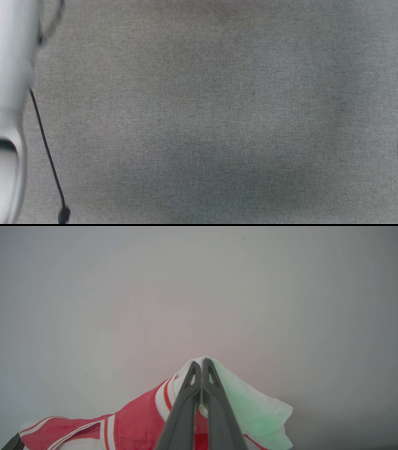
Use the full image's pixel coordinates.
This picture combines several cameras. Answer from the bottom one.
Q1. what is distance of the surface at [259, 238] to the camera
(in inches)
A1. 9 inches

